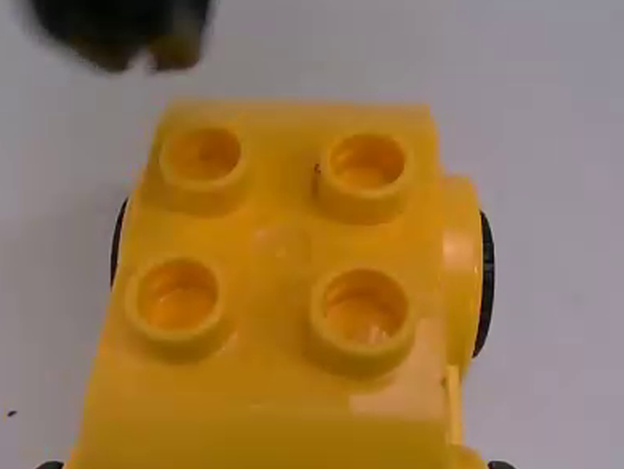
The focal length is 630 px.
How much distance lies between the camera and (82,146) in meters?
0.145

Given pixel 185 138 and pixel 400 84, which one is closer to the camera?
pixel 185 138

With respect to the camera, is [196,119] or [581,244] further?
[581,244]

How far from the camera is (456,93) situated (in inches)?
6.13

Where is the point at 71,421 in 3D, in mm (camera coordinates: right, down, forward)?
(-43, 34, 108)

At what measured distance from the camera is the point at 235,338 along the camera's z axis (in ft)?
0.196

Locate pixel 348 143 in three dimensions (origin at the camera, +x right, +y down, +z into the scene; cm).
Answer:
(0.4, -1.0, 7.0)

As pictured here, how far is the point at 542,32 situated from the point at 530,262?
71mm

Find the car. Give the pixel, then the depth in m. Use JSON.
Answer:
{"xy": [276, 259], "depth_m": 0.065}

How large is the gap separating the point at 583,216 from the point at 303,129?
8.5 centimetres

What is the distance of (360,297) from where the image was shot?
0.062 m

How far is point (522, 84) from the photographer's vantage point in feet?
0.518

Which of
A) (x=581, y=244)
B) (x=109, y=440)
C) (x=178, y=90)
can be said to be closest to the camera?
(x=109, y=440)

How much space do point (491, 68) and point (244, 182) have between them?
11.2 centimetres

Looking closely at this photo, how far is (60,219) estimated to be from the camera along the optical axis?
133mm

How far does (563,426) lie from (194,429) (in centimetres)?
7.9

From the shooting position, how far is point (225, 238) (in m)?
0.066

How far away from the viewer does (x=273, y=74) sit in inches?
6.25
